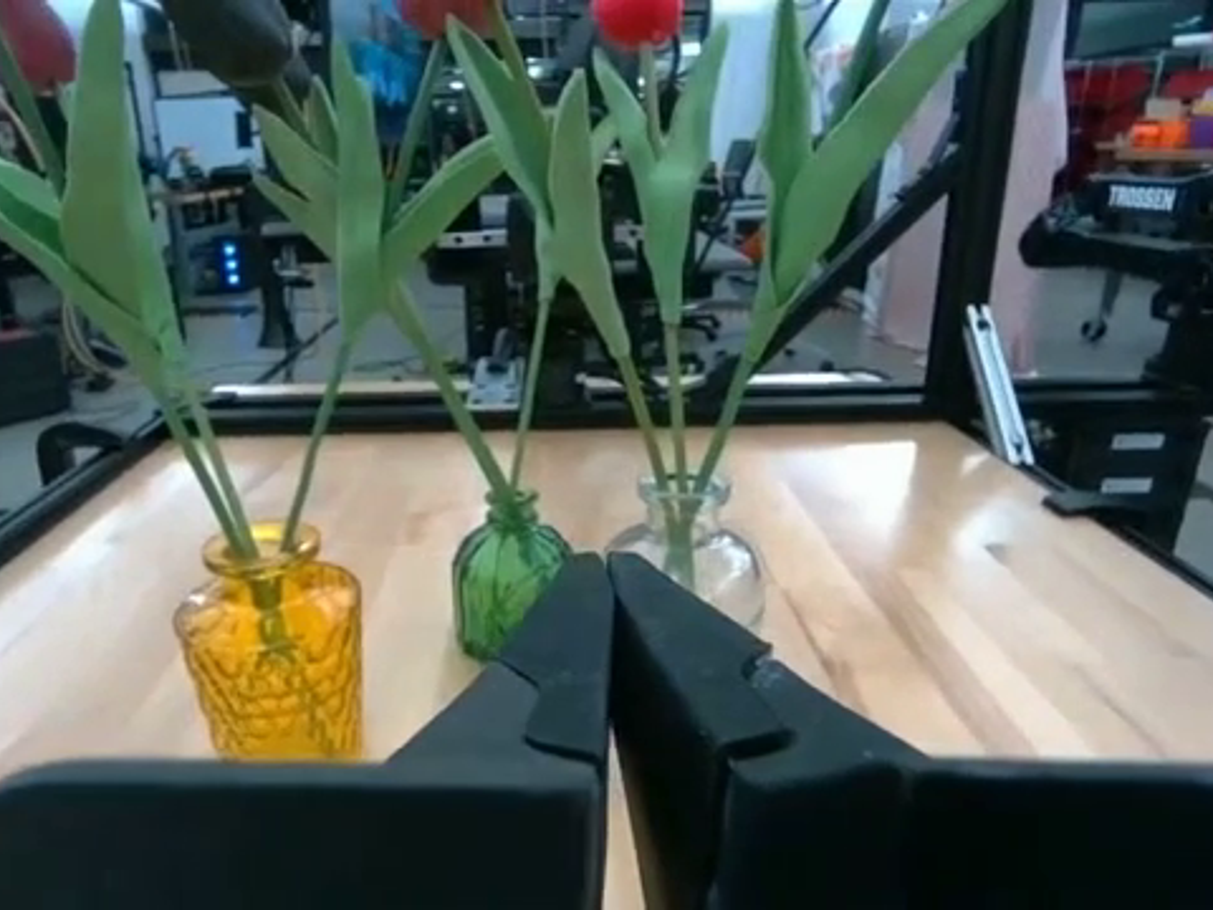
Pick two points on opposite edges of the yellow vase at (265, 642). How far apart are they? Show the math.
Actual size ≈ 6.8 cm
Endpoints: (183, 644), (360, 640)
Apparent size = sqrt((360 - 183)^2 + (644 - 640)^2) = 177 px
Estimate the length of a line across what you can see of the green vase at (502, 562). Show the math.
Actual size ≈ 7.2 cm
Endpoints: (455, 630), (535, 516)
Apparent size = sqrt((535 - 455)^2 + (630 - 516)^2) = 139 px
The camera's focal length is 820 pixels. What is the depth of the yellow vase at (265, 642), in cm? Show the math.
Distance from the camera = focal length * actual size / apparent size = 820 * 6.8 / 177 = 31.5 cm
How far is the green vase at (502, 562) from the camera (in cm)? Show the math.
Distance from the camera = focal length * actual size / apparent size = 820 * 7.2 / 139 = 42.5 cm
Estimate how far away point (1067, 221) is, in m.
0.69
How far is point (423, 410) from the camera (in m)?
0.78
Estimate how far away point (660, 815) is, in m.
0.08
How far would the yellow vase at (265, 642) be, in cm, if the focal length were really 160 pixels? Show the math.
Distance from the camera = focal length * actual size / apparent size = 160 * 6.8 / 177 = 6.1 cm
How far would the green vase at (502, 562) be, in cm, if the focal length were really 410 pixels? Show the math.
Distance from the camera = focal length * actual size / apparent size = 410 * 7.2 / 139 = 21.2 cm
